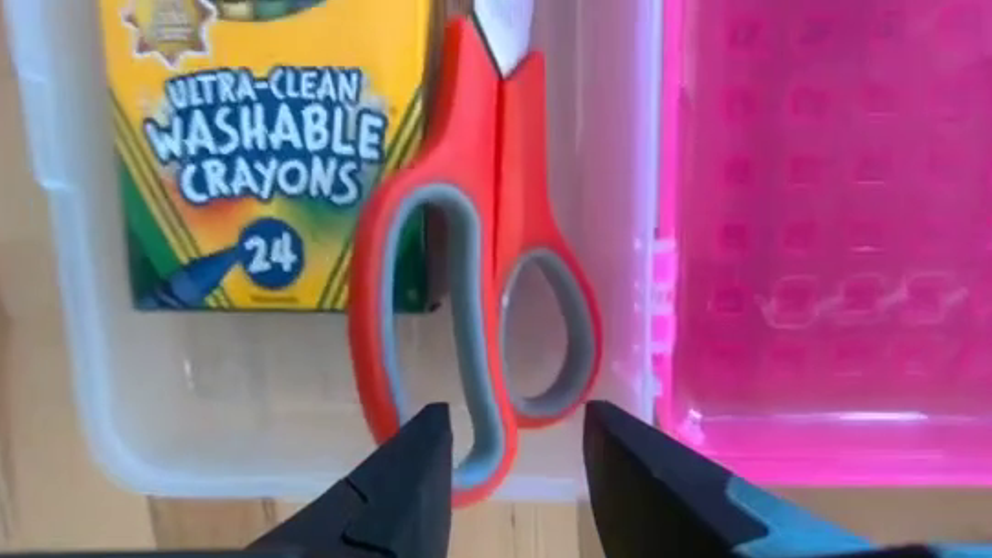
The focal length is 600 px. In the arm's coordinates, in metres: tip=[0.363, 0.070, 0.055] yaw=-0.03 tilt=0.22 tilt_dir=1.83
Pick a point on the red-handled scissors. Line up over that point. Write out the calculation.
Red-handled scissors: at (477, 342)
Where the gripper would land: (521, 363)
Offset right in the picture: about -0.010 m
Offset up in the picture: about 0.012 m
Picture right, in the arm's axes = (cos(yaw), sin(yaw)) = (cos(-0.03), sin(-0.03)) = (1.000, -0.030)
Picture up, in the arm's axes = (-sin(yaw), cos(yaw)) = (0.030, 1.000)
Move = offset right * picture right + offset up * picture up = -0.010 * (1.000, -0.030) + 0.012 * (0.030, 1.000) = (-0.010, 0.012) m
New position = tip + move = (0.363, 0.070) + (-0.010, 0.012) = (0.353, 0.082) m
Distance to move = sqrt((-0.010)^2 + 0.012^2) = 0.016 m
Lined up before moving (within 0.02 m)? 0.016 < 0.02, so yes
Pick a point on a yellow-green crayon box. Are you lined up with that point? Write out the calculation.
Yellow-green crayon box: at (266, 140)
Where the gripper would land: (521, 363)
Offset right in the picture: about -0.057 m
Offset up in the picture: about 0.055 m
Picture right, in the arm's axes = (cos(yaw), sin(yaw)) = (cos(-0.03), sin(-0.03)) = (1.000, -0.030)
Picture up, in the arm's axes = (-sin(yaw), cos(yaw)) = (0.030, 1.000)
Move = offset right * picture right + offset up * picture up = -0.057 * (1.000, -0.030) + 0.055 * (0.030, 1.000) = (-0.055, 0.057) m
New position = tip + move = (0.363, 0.070) + (-0.055, 0.057) = (0.308, 0.127) m
Distance to move = sqrt((-0.055)^2 + 0.057^2) = 0.079 m
Lined up (within 0.02 m)? 0.079 >= 0.02, so no
